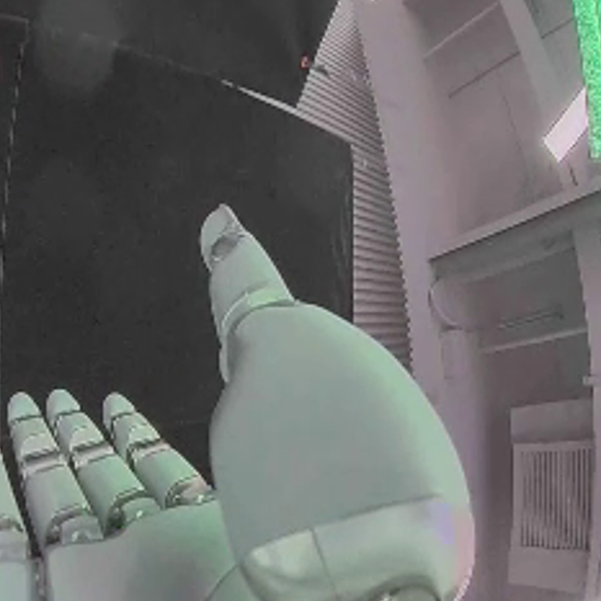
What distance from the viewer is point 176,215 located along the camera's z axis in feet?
2.631

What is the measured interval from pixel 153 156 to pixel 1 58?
0.422 metres

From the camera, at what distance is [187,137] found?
0.822m

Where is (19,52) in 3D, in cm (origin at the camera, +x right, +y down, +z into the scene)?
(-61.4, -46.5, 53.5)

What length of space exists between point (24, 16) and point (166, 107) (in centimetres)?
40.8

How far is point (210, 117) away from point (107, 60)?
0.301 m

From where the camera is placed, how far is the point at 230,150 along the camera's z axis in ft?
2.998

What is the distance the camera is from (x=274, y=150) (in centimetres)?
101.8

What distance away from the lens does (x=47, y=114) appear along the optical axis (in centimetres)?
58.6

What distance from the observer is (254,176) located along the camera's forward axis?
0.965 metres

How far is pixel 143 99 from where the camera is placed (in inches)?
29.09

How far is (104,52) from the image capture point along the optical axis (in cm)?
66.8

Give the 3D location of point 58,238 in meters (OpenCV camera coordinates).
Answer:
(-0.509, -0.108, 0.613)

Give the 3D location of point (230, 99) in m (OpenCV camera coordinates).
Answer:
(-0.185, -0.463, 0.918)

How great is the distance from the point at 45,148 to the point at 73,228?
16.2 cm

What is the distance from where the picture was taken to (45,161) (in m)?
0.588
